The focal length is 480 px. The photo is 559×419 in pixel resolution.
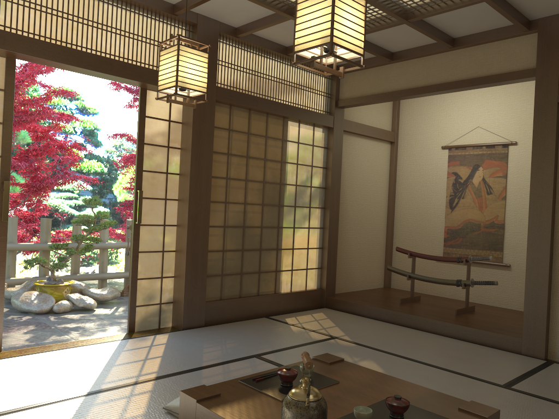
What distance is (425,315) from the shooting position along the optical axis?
16.8ft

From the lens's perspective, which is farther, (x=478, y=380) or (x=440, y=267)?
(x=440, y=267)

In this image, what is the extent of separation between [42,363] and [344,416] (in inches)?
96.2

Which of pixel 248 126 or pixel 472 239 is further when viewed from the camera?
pixel 472 239

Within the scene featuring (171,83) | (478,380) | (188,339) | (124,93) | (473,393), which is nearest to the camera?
(171,83)

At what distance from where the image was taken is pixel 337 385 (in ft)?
7.70

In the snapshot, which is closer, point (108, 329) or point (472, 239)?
point (108, 329)

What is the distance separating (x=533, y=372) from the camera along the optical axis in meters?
3.79

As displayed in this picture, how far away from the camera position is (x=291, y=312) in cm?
555

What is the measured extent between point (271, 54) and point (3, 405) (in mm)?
4120

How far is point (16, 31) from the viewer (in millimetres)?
3589

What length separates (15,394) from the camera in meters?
2.88

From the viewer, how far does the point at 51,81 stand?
973cm

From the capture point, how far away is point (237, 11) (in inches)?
177

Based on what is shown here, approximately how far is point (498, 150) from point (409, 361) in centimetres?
322

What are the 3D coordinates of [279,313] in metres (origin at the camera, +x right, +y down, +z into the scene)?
(0.00, 1.18, 5.51)

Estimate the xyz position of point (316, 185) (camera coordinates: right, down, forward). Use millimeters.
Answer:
(451, -291, 5929)

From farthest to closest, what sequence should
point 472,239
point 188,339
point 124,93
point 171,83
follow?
point 124,93, point 472,239, point 188,339, point 171,83

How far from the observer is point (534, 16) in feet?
14.0

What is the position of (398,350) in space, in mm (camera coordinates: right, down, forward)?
(1036, 1231, 4224)

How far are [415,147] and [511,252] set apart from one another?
6.26 feet

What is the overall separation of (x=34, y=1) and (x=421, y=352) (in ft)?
13.8

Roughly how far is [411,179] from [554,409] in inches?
161
